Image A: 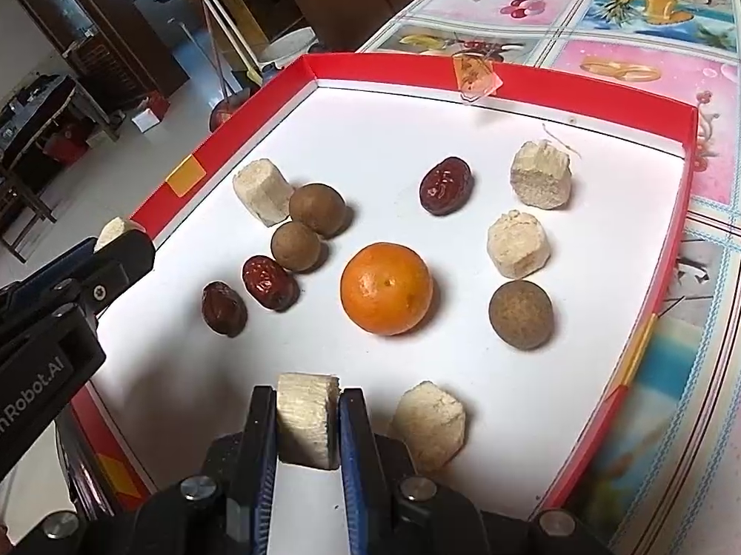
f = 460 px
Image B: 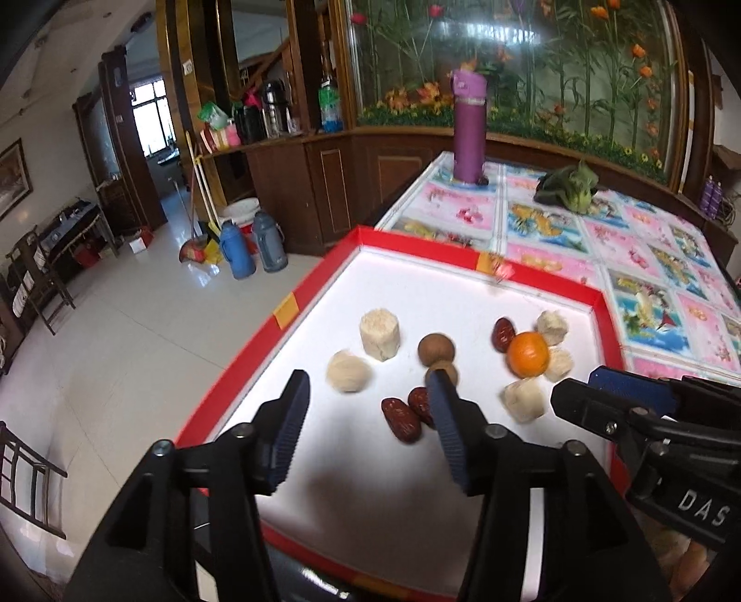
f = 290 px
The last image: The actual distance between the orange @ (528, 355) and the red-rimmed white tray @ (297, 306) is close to 17.1 cm.
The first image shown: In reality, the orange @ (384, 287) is 3.3 cm wide.
